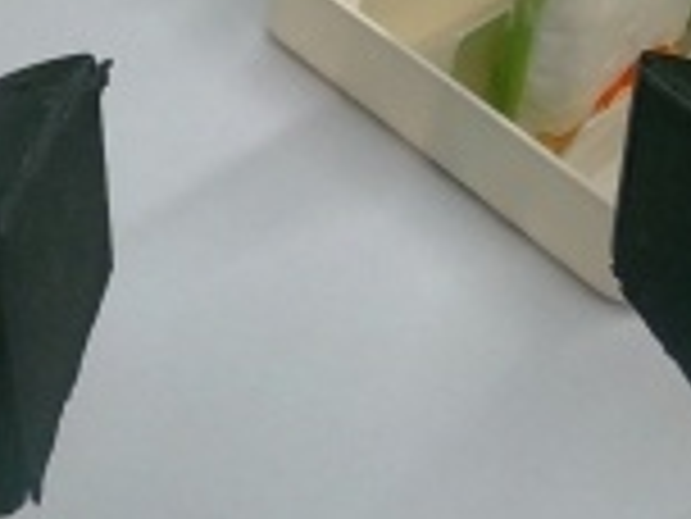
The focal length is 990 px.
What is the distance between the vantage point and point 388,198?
0.393 meters

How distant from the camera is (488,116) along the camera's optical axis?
1.177 ft

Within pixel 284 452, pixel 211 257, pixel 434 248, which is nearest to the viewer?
pixel 284 452

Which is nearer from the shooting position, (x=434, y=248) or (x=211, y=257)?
(x=211, y=257)

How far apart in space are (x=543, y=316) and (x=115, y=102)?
18.9 centimetres

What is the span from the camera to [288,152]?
1.306 feet

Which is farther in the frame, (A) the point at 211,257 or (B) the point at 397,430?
(A) the point at 211,257

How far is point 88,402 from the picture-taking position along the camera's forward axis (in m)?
0.310

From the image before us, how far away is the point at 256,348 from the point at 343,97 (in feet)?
0.448

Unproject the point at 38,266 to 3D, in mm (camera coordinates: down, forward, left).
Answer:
(0, 81, 25)

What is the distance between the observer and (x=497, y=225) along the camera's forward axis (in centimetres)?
39.5

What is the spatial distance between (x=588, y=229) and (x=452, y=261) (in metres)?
0.052

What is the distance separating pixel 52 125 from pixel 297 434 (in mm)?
241

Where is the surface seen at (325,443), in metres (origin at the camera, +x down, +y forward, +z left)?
(0.058, 0.319, 0.007)

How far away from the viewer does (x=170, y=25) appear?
0.433m

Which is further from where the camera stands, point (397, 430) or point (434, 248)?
point (434, 248)

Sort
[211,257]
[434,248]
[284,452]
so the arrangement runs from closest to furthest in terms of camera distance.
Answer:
1. [284,452]
2. [211,257]
3. [434,248]

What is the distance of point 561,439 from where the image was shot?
33.9 cm

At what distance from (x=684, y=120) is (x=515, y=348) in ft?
0.881

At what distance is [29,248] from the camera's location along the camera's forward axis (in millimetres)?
79

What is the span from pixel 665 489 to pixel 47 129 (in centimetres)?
29.4

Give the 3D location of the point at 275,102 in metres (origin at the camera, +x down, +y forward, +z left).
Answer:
(-0.067, 0.415, 0.030)

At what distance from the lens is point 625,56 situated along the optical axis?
1.176 feet
